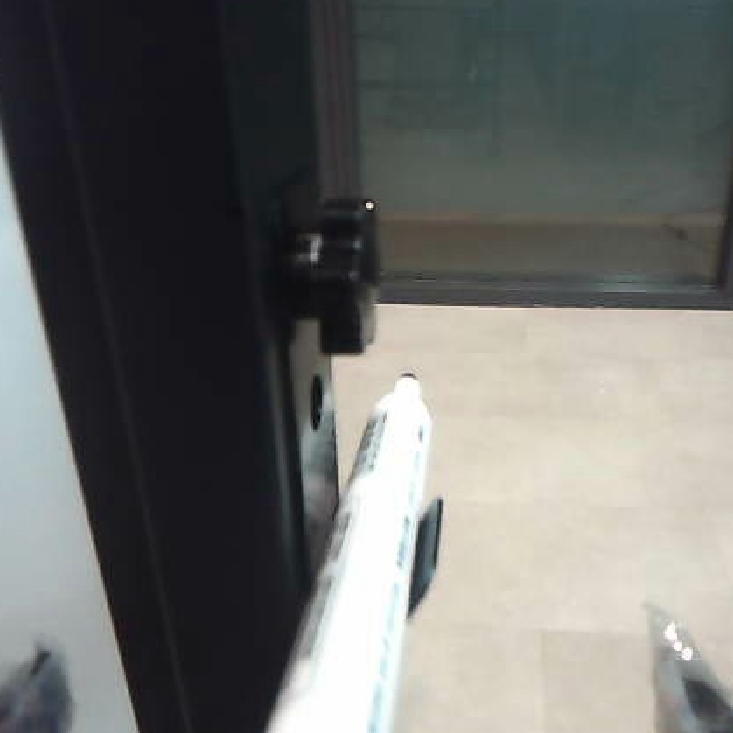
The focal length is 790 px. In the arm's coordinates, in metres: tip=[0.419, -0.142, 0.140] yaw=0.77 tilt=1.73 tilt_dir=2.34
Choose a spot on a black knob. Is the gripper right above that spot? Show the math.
Black knob: pixel (331, 268)
Going straight down, the gripper lands at: (359, 713)
Offset right in the picture ≈ -0.005 m
Offset up in the picture ≈ 0.029 m
Picture right, in the arm's axes = (cos(yaw), sin(yaw)) = (cos(0.77), sin(0.77)) = (0.718, 0.696)
Picture up, in the arm's axes = (-sin(yaw), cos(yaw)) = (-0.696, 0.718)
Move = offset right × picture right + offset up × picture up = -0.005 × (0.718, 0.696) + 0.029 × (-0.696, 0.718) = (-0.024, 0.017) m
Goal = tip + move = (0.419, -0.142) + (-0.024, 0.017) = (0.395, -0.125) m
Distance to move = √((-0.024)² + 0.017²) = 0.029 m
Lined up (within 0.02 m)? 0.029 ≥ 0.02, so no
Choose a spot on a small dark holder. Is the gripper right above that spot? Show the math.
Small dark holder: pixel (422, 550)
Going straight down, the gripper lands at: (359, 713)
Offset right in the picture ≈ 0.007 m
Offset up in the picture ≈ 0.039 m
Picture right, in the arm's axes = (cos(yaw), sin(yaw)) = (cos(0.77), sin(0.77)) = (0.718, 0.696)
Picture up, in the arm's axes = (-sin(yaw), cos(yaw)) = (-0.696, 0.718)
Move = offset right × picture right + offset up × picture up = 0.007 × (0.718, 0.696) + 0.039 × (-0.696, 0.718) = (-0.022, 0.033) m
Goal = tip + move = (0.419, -0.142) + (-0.022, 0.033) = (0.397, -0.109) m
Distance to move = √((-0.022)² + 0.033²) = 0.040 m
Lined up (within 0.02 m)? 0.040 ≥ 0.02, so no
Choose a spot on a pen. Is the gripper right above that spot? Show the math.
Pen: pixel (361, 590)
Going straight down, the gripper lands at: (359, 713)
Offset right in the picture ≈ -0.002 m
Offset up in the picture ≈ 0.023 m
Picture right, in the arm's axes = (cos(yaw), sin(yaw)) = (cos(0.77), sin(0.77)) = (0.718, 0.696)
Picture up, in the arm's axes = (-sin(yaw), cos(yaw)) = (-0.696, 0.718)
Move = offset right × picture right + offset up × picture up = -0.002 × (0.718, 0.696) + 0.023 × (-0.696, 0.718) = (-0.017, 0.015) m
Goal = tip + move = (0.419, -0.142) + (-0.017, 0.015) = (0.402, -0.127) m
Distance to move = √((-0.017)² + 0.015²) = 0.023 m
Lined up (within 0.02 m)? 0.023 ≥ 0.02, so no
